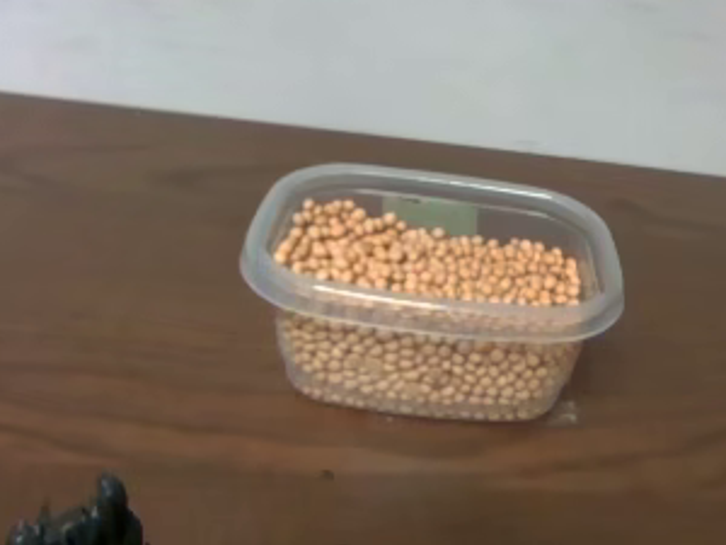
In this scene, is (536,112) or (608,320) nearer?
(608,320)

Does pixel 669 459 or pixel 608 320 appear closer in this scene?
pixel 608 320

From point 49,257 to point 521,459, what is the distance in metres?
0.270

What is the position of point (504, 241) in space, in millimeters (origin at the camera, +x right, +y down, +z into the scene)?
(72, -16, 392)

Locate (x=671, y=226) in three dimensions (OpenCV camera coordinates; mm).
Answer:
(218, -33, 529)

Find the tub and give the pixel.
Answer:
[431, 296]

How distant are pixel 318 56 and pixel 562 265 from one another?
29.4 cm

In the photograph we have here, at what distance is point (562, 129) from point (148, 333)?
0.353 metres

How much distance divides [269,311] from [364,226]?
72 mm

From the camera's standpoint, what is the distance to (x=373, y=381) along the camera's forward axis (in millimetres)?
336

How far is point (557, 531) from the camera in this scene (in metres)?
0.303

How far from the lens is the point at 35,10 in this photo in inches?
23.34

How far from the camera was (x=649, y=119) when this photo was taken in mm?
588

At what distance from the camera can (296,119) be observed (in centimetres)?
61.8

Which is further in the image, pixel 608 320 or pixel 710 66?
pixel 710 66

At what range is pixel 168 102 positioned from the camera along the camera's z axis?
2.038 feet

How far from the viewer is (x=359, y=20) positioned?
57.2 centimetres

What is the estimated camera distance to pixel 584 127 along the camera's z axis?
595mm
